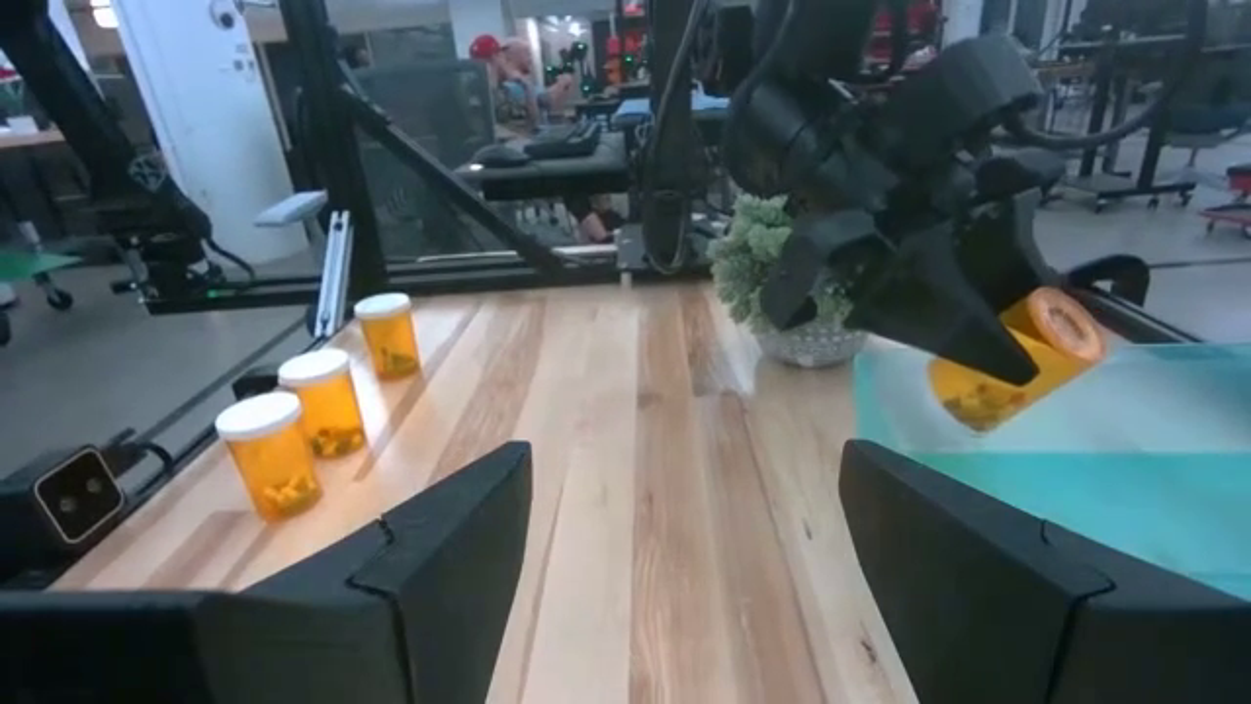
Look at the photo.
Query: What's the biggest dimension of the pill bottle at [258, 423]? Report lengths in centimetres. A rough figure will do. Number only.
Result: 7
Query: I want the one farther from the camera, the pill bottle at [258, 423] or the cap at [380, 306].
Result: cap
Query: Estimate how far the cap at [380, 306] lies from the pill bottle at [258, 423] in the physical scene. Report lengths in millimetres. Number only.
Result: 211
